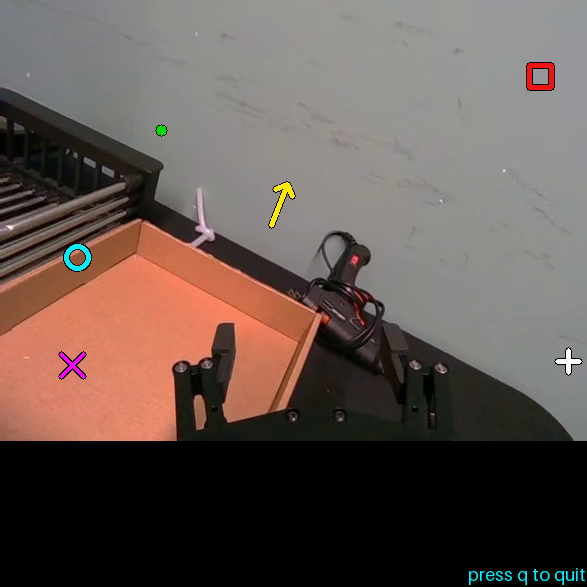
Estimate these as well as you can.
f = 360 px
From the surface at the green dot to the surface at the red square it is 40.1 centimetres.
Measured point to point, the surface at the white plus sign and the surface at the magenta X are 47.6 centimetres apart.
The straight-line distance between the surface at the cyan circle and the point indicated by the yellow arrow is 22.0 centimetres.
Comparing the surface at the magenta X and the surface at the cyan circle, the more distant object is the surface at the cyan circle.
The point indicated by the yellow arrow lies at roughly 41.3 centimetres from the camera.
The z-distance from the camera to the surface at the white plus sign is 39.0 centimetres.
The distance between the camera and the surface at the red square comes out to 31.1 centimetres.
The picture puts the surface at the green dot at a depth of 44.4 centimetres.
